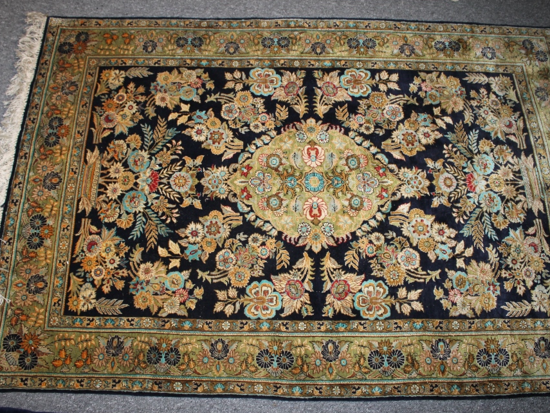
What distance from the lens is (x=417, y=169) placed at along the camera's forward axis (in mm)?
1339

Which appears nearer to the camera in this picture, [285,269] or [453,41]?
[285,269]

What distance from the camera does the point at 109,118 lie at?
1.37m

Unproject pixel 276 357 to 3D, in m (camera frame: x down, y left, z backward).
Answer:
(0.48, 0.00, -1.18)

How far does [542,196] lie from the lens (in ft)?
4.37

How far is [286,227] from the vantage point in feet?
4.20

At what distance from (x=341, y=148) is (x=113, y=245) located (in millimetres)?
866

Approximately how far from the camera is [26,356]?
1175mm

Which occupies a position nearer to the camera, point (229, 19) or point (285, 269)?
point (285, 269)

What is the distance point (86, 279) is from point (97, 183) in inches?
12.9

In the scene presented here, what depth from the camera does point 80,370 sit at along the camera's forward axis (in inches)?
46.0

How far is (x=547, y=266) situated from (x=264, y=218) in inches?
39.1

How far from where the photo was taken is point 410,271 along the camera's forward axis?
1250 millimetres

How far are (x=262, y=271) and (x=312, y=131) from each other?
21.4 inches

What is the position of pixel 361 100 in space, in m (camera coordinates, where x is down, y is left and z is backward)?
(-0.40, -0.33, -1.40)

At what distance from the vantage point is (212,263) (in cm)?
125

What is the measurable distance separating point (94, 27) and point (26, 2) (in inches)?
13.1

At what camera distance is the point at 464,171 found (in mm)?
1343

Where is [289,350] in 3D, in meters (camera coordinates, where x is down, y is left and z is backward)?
(0.46, -0.05, -1.19)

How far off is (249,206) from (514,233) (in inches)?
36.8
